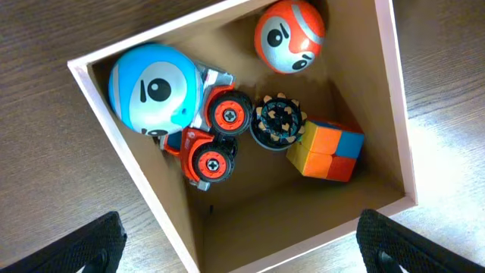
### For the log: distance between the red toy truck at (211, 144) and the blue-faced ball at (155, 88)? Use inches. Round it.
3in

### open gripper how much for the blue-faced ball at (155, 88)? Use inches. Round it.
2in

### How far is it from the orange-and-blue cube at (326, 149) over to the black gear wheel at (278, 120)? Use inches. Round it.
2in

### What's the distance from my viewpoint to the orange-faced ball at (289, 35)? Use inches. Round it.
7in

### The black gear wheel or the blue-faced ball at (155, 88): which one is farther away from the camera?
The black gear wheel

